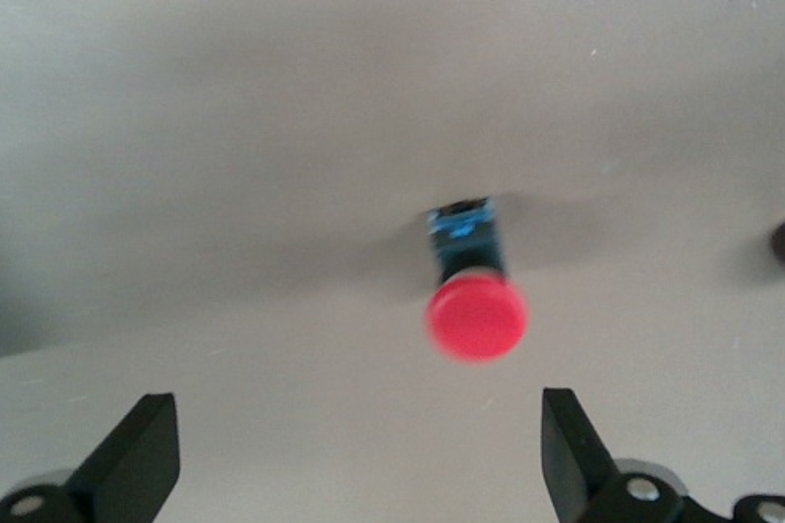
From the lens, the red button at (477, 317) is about twenty-four centimetres away.
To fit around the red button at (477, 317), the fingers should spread four centimetres.
